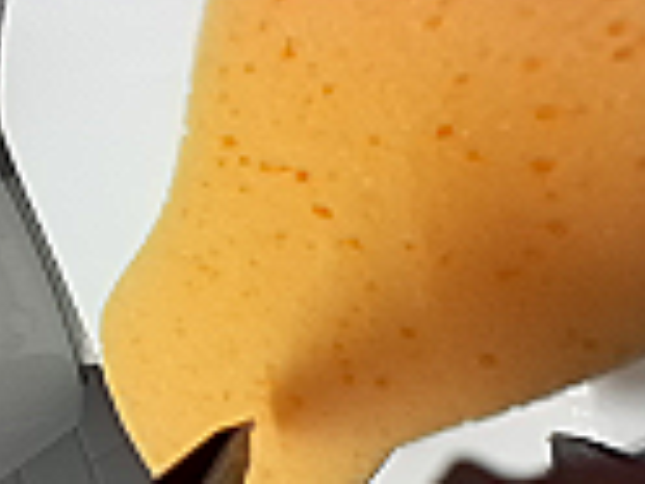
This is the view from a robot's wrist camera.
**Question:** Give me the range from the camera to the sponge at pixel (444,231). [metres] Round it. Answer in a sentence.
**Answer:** I'd estimate 0.08 m.

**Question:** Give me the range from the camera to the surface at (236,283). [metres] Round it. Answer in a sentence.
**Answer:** I'd estimate 0.12 m.

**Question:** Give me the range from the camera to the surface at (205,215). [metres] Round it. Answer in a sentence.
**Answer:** I'd estimate 0.12 m.

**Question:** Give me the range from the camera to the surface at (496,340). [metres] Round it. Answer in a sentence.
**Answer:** I'd estimate 0.08 m.

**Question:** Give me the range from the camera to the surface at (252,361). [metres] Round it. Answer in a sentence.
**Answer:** I'd estimate 0.12 m.

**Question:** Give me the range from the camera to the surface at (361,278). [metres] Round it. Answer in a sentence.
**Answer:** I'd estimate 0.10 m.

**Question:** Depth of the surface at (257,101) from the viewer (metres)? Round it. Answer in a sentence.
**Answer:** I'd estimate 0.10 m.

